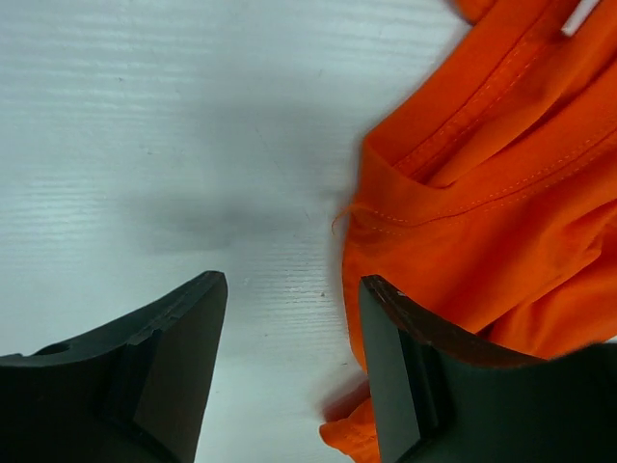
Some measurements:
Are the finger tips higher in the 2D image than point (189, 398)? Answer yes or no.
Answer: yes
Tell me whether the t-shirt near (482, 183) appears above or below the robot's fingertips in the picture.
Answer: above
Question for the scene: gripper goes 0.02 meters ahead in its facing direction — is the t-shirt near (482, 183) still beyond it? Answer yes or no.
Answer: yes
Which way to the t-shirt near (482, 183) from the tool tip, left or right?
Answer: right
